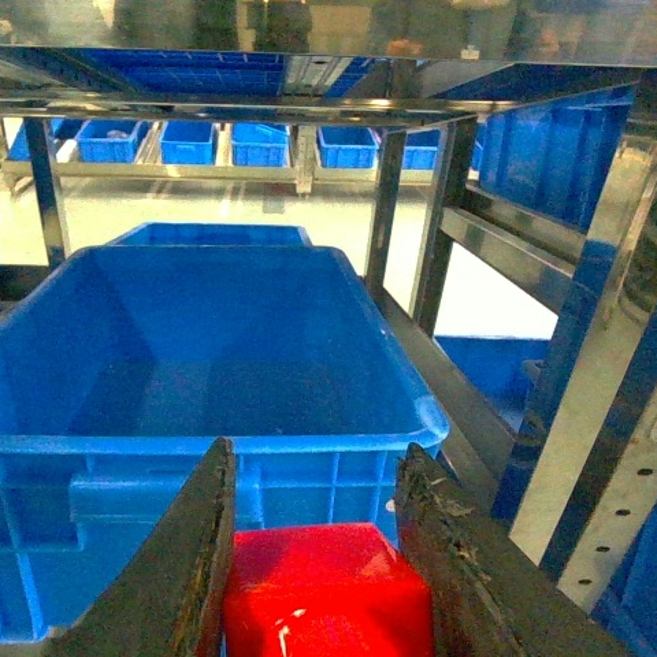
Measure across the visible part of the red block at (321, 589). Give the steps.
Real size ~ 2.6 cm
Edge pixels: (226, 589), (429, 589)
Size in the image = 429 - 226 = 203 px
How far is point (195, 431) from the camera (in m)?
0.602
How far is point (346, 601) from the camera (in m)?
0.077
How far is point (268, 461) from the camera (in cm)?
30.0
